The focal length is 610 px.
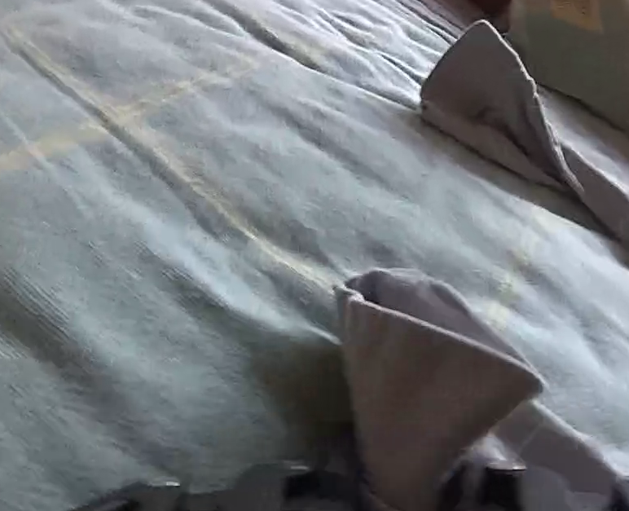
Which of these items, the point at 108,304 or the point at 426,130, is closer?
the point at 108,304

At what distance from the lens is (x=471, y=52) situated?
1.084ft

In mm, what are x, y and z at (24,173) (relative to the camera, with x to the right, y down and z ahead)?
(-93, -27, 177)

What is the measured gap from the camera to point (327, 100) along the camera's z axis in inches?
11.71

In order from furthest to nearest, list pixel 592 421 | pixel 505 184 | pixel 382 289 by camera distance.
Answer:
1. pixel 505 184
2. pixel 592 421
3. pixel 382 289

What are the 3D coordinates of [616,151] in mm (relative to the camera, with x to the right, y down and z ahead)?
(268, -97, 495)

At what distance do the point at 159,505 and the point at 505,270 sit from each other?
199mm

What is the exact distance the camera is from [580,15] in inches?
21.79

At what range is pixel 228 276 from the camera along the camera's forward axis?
183 millimetres

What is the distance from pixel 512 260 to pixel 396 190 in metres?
0.06

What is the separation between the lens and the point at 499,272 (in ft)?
0.81

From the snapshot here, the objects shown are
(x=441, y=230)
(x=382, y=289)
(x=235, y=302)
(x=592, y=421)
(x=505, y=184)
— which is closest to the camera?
(x=382, y=289)

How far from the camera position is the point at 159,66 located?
257 mm

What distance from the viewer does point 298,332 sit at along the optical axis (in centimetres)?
17.7

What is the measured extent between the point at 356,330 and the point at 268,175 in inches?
3.93

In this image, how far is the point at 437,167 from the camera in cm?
29.4

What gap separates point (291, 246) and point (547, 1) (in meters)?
0.51

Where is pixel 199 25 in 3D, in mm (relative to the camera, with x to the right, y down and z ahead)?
(-64, -122, 306)

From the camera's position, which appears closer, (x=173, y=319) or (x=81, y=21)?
(x=173, y=319)

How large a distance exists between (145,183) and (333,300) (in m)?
0.07

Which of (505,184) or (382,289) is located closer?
(382,289)

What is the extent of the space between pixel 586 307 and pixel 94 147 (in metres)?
0.22

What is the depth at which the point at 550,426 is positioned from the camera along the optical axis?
183 mm
